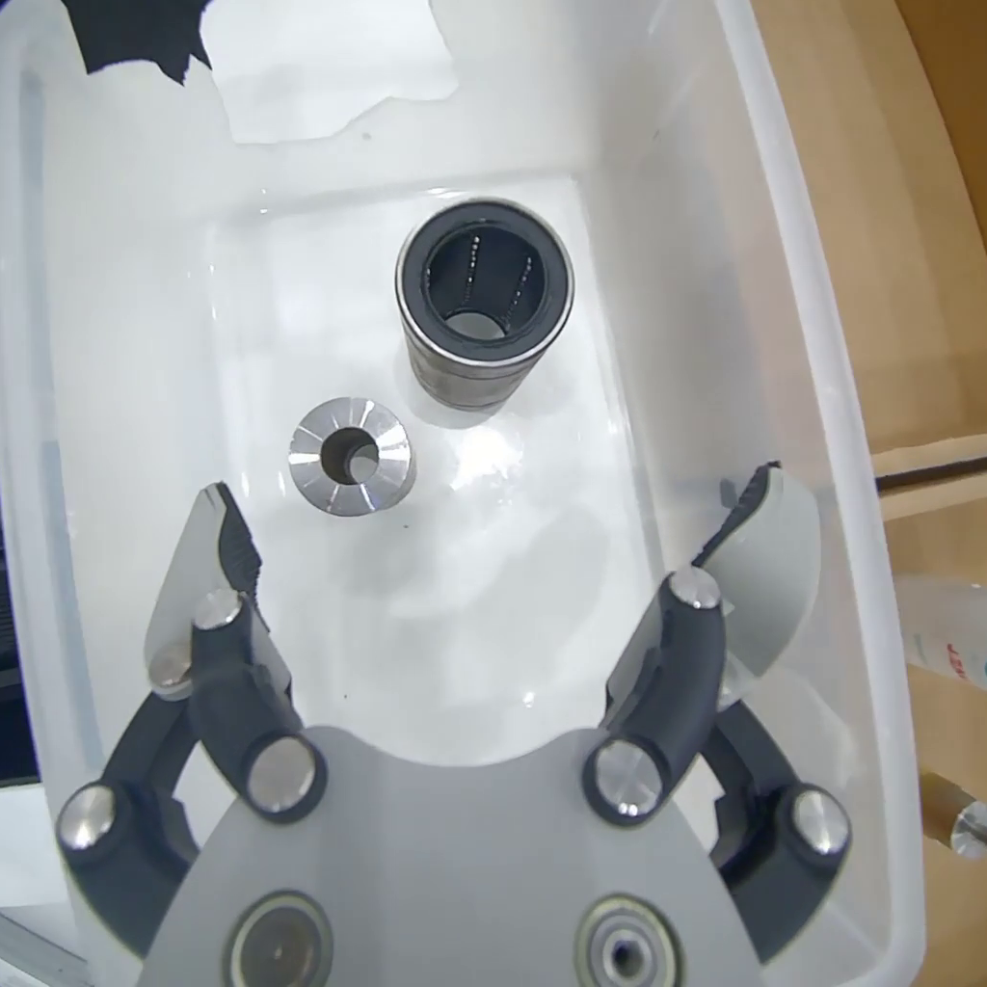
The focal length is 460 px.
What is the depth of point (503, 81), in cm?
15.7
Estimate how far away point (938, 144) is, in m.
0.217
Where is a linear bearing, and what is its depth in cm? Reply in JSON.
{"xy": [482, 297], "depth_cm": 17.6}
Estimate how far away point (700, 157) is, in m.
0.132
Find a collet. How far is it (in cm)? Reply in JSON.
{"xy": [349, 453], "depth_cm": 15.2}
